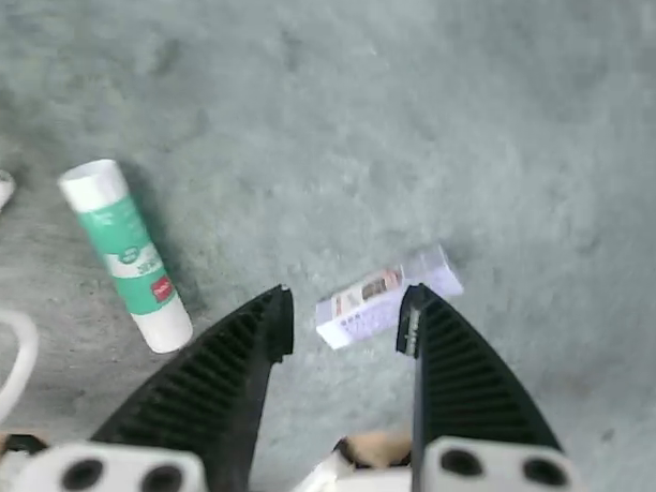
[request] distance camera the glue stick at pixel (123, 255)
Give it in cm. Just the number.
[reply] 18.3
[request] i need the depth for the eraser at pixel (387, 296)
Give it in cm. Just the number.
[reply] 19.2
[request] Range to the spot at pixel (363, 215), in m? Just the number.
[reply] 0.185
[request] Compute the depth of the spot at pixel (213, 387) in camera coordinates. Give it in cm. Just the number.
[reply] 9.7
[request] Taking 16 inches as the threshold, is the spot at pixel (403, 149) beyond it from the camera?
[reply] No.
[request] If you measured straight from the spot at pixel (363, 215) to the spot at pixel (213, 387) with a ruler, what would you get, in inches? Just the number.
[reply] 4.1
